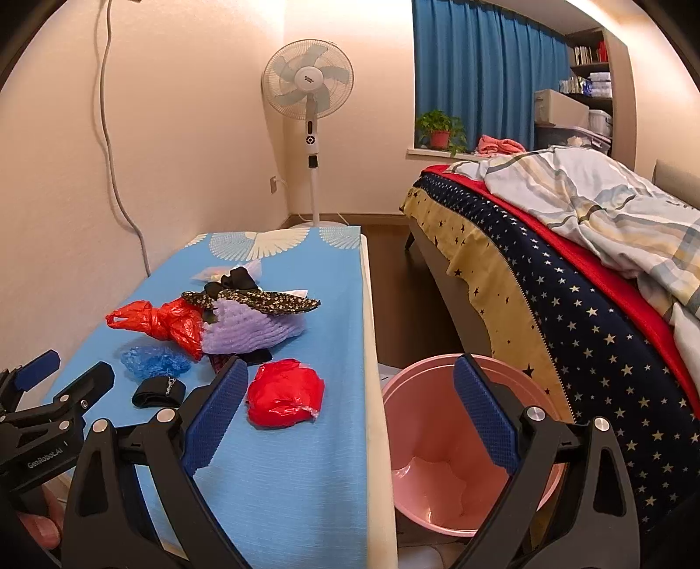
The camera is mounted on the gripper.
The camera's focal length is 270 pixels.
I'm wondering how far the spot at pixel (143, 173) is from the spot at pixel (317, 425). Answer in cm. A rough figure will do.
Approx. 58 centimeters.
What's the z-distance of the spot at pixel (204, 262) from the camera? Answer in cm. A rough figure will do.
Approx. 53 centimeters.
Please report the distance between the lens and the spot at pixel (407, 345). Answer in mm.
Approx. 789 millimeters.
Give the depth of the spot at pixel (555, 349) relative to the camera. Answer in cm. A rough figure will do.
Approx. 25 centimeters.
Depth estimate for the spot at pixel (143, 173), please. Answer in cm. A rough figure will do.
Approx. 41 centimeters.
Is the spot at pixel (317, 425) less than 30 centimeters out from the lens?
Yes.
